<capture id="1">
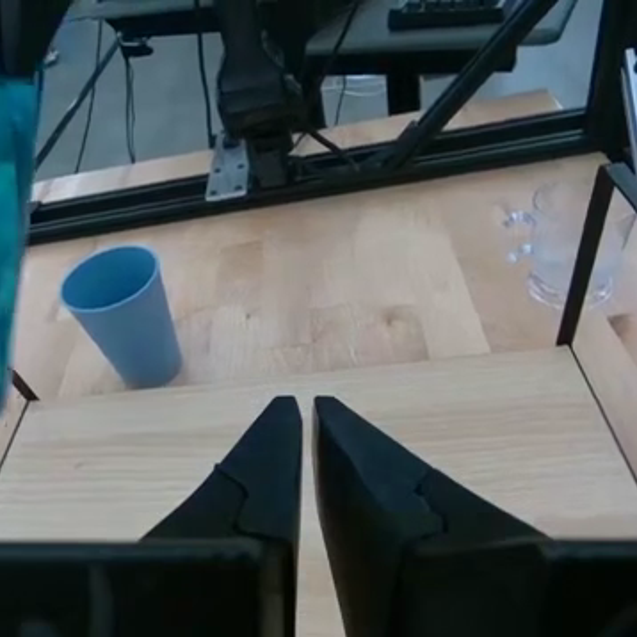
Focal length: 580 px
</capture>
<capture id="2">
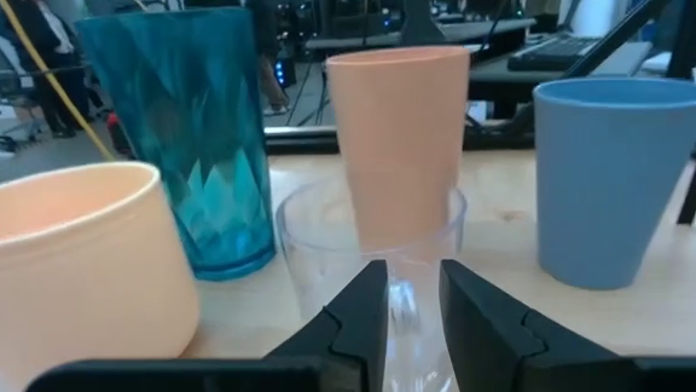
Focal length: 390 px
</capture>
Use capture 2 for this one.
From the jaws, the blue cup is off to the right as seen in the photo.
